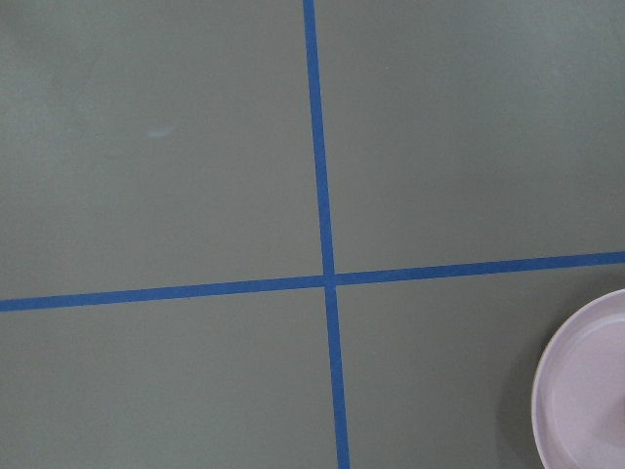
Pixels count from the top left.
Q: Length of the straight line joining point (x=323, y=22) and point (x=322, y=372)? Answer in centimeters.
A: 31.2
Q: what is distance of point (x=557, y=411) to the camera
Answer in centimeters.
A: 37.6
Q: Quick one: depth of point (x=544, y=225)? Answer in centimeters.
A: 39.5
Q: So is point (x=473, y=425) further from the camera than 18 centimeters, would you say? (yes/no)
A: Yes.
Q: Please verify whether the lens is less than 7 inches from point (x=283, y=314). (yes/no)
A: No.
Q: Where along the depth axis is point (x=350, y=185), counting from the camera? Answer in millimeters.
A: 400
